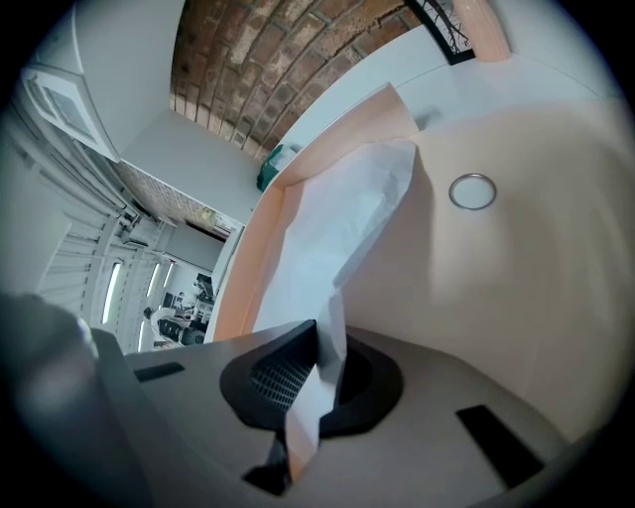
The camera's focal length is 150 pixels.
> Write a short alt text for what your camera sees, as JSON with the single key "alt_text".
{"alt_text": "A gripper holding a white sheet beside a peach folder, with a brick wall in the background"}
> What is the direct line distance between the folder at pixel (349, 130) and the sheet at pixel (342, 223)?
8.7 centimetres
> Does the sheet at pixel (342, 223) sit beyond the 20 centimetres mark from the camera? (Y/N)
N
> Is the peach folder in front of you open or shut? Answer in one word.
Open
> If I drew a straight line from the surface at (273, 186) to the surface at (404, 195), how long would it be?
16.5 centimetres
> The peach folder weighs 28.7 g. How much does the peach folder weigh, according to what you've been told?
The peach folder weighs 28.7 g.
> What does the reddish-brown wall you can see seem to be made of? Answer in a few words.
Bricks and mortar
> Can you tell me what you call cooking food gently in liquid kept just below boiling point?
Simmering
